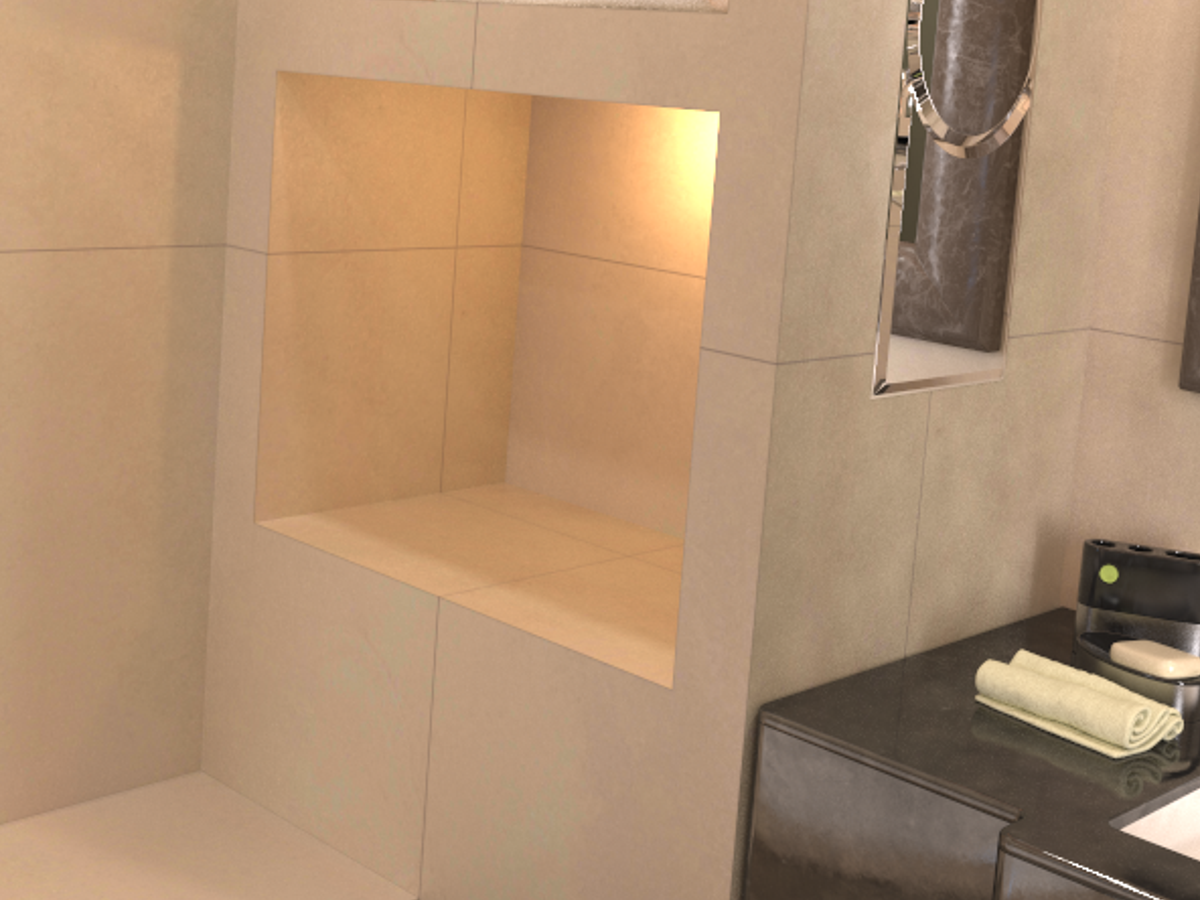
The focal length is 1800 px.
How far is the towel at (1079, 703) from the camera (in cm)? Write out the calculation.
Edge pixels: (978, 668), (1169, 740)
Physical size ≈ 16.8 cm
Size in pixels = √((1169 - 978)² + (740 - 668)²) = 204 px
Distance from the camera = focal length · physical size / size in pixels = 1800 · 16.8 / 204 = 148.2 cm
